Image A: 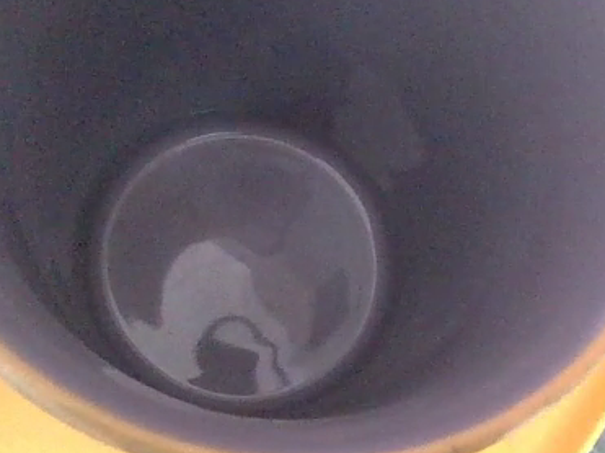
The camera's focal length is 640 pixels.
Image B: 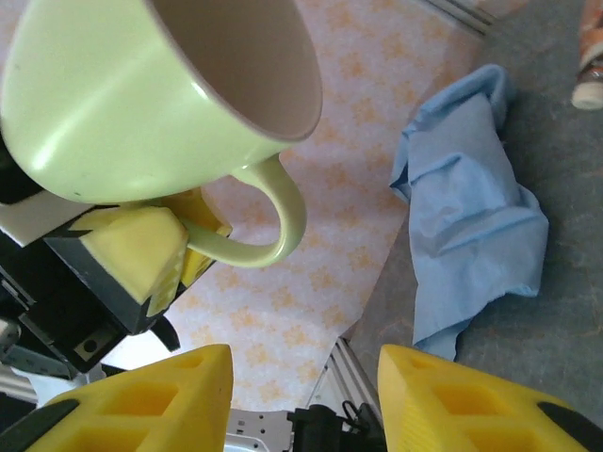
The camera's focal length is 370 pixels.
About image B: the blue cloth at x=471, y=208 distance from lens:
458 millimeters
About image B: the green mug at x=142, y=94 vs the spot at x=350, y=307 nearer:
the green mug at x=142, y=94
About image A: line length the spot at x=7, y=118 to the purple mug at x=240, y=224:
61 millimeters
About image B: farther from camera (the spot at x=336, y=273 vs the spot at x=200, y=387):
the spot at x=336, y=273
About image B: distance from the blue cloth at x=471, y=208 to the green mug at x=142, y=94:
441 millimeters
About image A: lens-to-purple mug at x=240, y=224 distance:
147 millimeters
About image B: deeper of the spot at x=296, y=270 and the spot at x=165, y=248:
the spot at x=296, y=270
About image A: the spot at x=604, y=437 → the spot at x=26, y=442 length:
179 millimeters
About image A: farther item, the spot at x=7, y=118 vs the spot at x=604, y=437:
the spot at x=604, y=437
